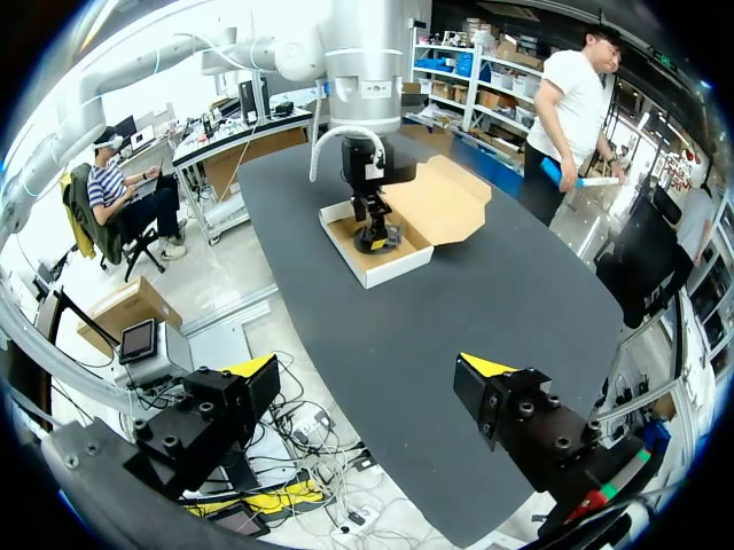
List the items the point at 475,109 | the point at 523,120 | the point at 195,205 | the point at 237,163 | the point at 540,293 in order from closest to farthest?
the point at 540,293, the point at 195,205, the point at 237,163, the point at 523,120, the point at 475,109

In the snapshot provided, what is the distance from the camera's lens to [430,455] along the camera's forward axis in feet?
0.801

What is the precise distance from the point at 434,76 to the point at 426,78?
161 mm

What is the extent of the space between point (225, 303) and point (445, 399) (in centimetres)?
132.0

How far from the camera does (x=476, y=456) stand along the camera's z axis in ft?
0.777

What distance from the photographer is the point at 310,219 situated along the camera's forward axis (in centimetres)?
52.8

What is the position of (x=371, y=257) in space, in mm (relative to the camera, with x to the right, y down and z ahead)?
(3, -34, 456)

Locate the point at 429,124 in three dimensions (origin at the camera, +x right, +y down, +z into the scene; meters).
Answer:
(0.741, -1.871, 2.506)

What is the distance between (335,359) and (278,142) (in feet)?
5.517

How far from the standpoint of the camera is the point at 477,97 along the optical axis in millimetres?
2173

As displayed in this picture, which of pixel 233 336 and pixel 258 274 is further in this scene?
pixel 258 274

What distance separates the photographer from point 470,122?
7.998 feet

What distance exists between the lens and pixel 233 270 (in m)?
1.366

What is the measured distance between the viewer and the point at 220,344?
3.244ft

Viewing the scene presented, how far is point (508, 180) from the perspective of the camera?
2039 mm

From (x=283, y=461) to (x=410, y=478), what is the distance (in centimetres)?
75.9

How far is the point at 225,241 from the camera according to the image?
1543 mm

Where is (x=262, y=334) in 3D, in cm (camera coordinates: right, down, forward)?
(-54.1, 29.5, 110.8)

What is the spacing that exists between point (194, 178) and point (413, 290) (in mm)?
2633

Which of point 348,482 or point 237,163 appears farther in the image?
point 237,163

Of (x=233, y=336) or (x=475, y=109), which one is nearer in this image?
(x=233, y=336)

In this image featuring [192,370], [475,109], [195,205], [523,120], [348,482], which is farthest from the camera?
[475,109]

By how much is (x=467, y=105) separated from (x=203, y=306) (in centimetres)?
338.4
